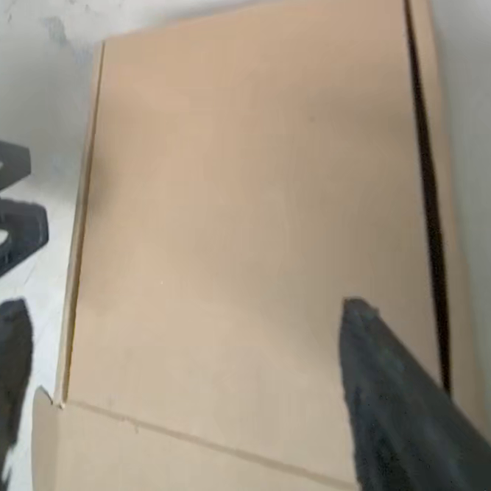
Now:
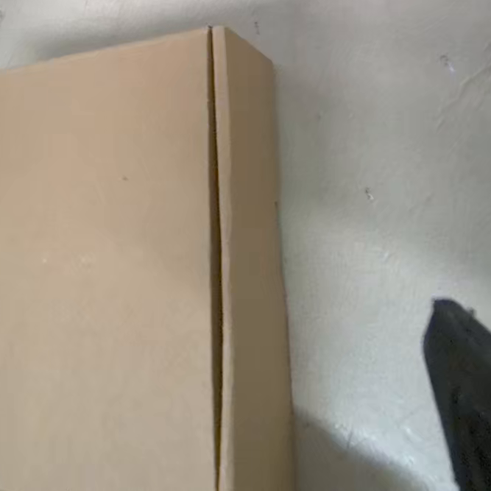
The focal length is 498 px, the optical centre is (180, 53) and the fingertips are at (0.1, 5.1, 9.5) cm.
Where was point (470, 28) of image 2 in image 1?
out of view
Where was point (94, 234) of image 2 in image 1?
[275, 175]
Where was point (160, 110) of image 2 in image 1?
[346, 52]
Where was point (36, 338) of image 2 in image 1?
[210, 279]
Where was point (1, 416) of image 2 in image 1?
[171, 358]
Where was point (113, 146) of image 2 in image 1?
[292, 90]
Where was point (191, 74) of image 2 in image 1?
[384, 16]
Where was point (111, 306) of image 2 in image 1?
[300, 244]
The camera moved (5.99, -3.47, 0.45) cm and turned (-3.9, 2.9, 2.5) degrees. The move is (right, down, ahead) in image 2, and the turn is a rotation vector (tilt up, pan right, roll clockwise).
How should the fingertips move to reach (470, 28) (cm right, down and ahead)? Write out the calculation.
Same point in image 1: out of view, so can't triangulate
Depth ≈ 18.3 cm
Right of the camera = (x - centre x) · depth / focal length = (470 - 180) · 18.3 / 498 = 10.7 cm
Down from the camera = (y - centre y) · depth / focal length = (28 - 53) · 18.3 / 498 = -0.9 cm
Offset = (right, down, depth) - fingertips = (10.7, -0.9, 18.3) - (0.1, 5.1, 9.5) = (10.6, -6.0, 8.8) cm
Between the fingers? no
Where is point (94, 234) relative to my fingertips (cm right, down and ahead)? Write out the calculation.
Same point in image 1: (275, 175)
Lens distortion: small
Without the rotation = (275, 175) rotated by (3.9, -2.9, -2.5) degrees = (252, 135)
Disparity in x = 252 - 94 = 158 px
Pixels from centre = 252 - 180 = 72 px
Depth = (focal length · move right - pixels from centre · move ahead) / disparity = (498 · 5.99 - 72 · 0.45) / 158 = (2983.02 - 32.4) / 158 = 2950.62 / 158 = 18.7 cm
Right of the camera ≈ -3.2 cm
Down from the camera ≈ 6.3 cm
Offset = (right, down, depth) - fingertips = (-3.2, 6.3, 18.7) - (0.1, 5.1, 9.5) = (-3.3, 1.2, 9.2) cm
Between the fingers? no
